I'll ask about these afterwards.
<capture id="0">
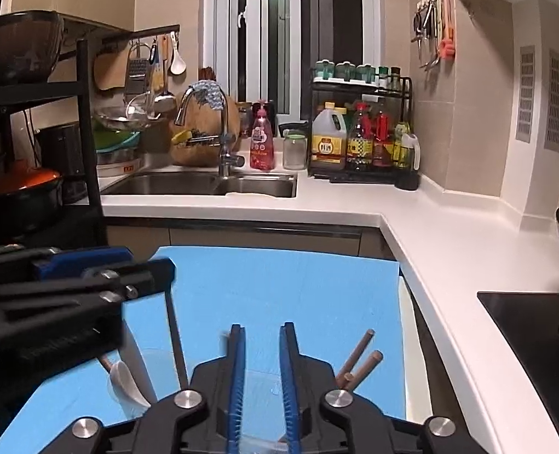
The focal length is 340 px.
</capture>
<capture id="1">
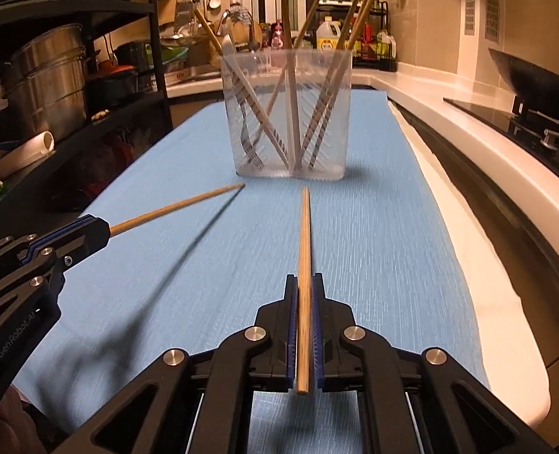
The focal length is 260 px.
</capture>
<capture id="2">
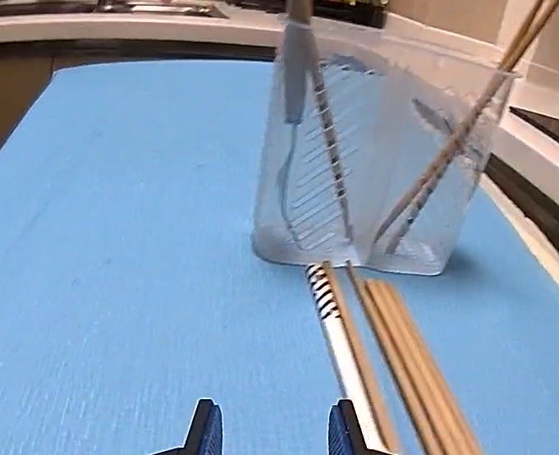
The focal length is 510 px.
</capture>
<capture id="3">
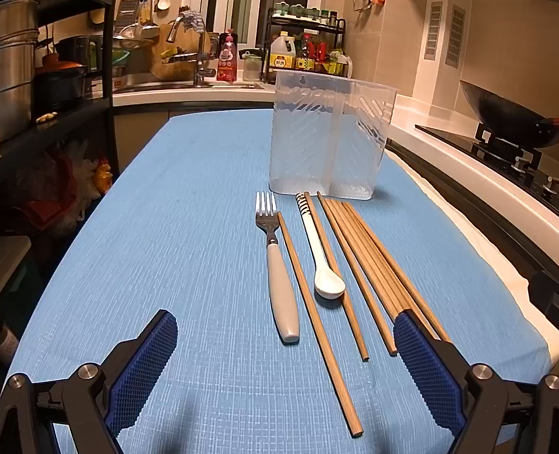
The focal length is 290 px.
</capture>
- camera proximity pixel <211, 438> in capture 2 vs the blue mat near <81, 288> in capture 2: pixel <211, 438> in capture 2
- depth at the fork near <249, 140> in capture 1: 30.3 cm
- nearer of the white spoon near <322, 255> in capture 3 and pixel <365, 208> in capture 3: the white spoon near <322, 255> in capture 3
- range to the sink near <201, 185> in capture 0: 121.3 cm
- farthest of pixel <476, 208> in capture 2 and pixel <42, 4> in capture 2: pixel <42, 4> in capture 2
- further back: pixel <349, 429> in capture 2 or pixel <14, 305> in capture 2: pixel <14, 305> in capture 2
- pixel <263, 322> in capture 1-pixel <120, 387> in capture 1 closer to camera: pixel <263, 322> in capture 1
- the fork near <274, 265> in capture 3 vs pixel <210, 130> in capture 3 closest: the fork near <274, 265> in capture 3
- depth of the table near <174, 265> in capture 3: 23.2 cm
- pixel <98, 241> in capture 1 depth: 12.9 cm
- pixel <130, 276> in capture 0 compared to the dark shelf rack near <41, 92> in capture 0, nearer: pixel <130, 276> in capture 0
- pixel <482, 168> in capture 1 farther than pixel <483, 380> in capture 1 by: 17.1 cm
